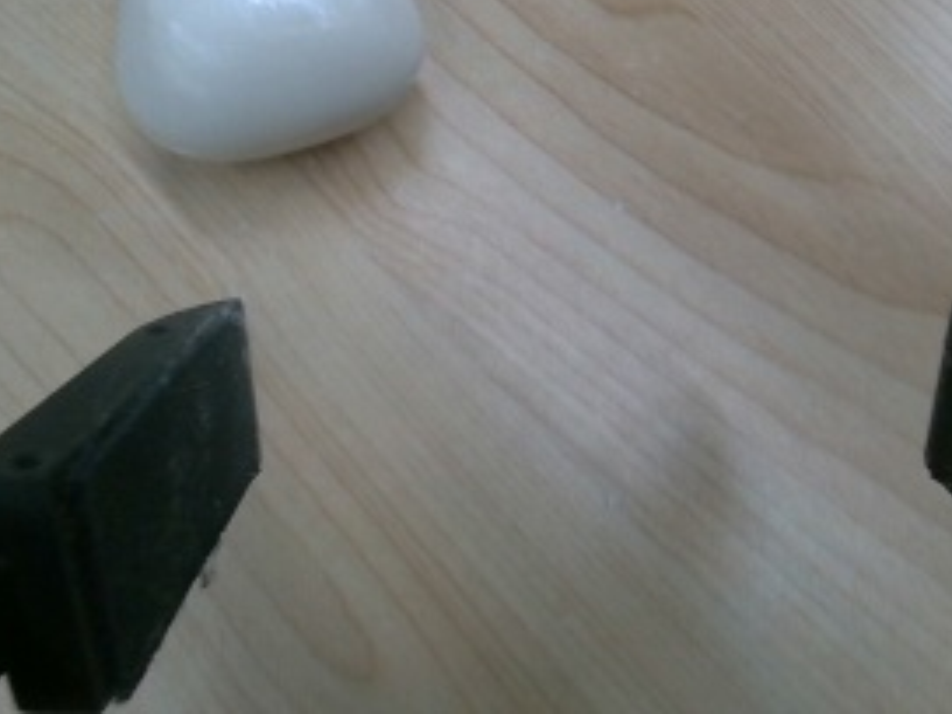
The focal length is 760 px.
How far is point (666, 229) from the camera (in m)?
0.147
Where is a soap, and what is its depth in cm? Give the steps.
Position in the image: (253, 12)
Edge pixels: (117, 17), (418, 17)
Size in the image = 418 - 117 = 301 px
Actual size ≈ 4.9 cm
Depth = focal length · actual size / size in the image = 760 · 4.9 / 301 = 12.4 cm
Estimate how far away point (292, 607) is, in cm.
12.3
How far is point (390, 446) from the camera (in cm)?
13.1
